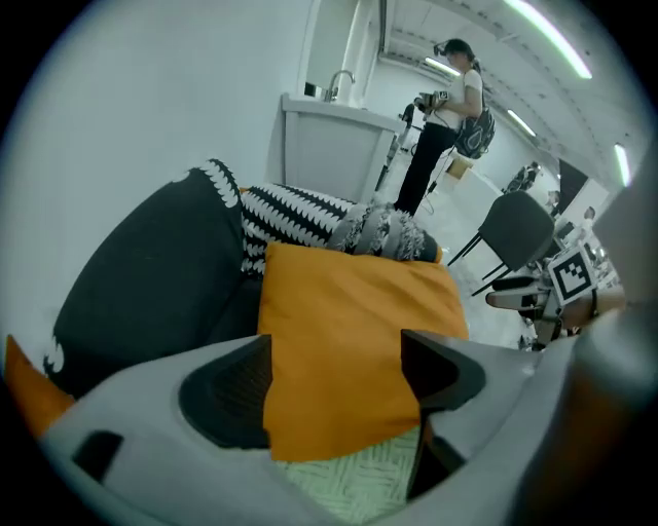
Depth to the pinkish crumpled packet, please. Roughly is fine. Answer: No pinkish crumpled packet visible.
Estimate how far from the lens the surface at (434, 307) is. Roughly is fine. Answer: 249 millimeters.
Checking: how far is the white sink cabinet from my camera right now? Roughly is fine. Answer: 537 millimeters.
